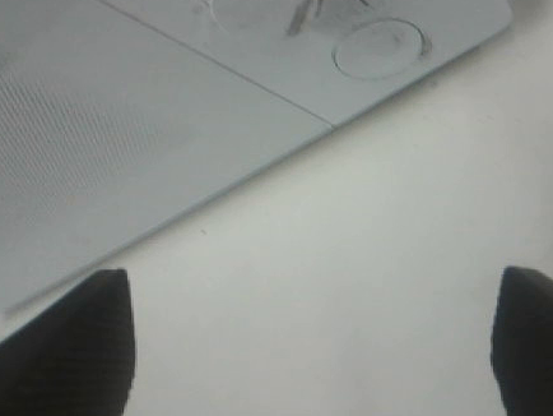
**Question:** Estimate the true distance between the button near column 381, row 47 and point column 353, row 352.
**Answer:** The distance is about 0.126 m.

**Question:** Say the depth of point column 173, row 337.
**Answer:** I'd estimate 0.357 m.

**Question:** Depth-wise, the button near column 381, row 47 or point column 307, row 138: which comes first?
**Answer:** The button near column 381, row 47 is the nearer one.

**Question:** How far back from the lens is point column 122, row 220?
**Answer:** Looks like 0.359 m.

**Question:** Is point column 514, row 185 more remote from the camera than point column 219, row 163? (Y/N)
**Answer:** N.

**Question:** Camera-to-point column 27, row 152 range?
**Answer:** Maybe 0.289 m.

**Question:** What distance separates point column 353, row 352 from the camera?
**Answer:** Close to 0.271 m.

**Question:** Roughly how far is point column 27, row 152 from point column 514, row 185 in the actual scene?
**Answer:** 0.208 m

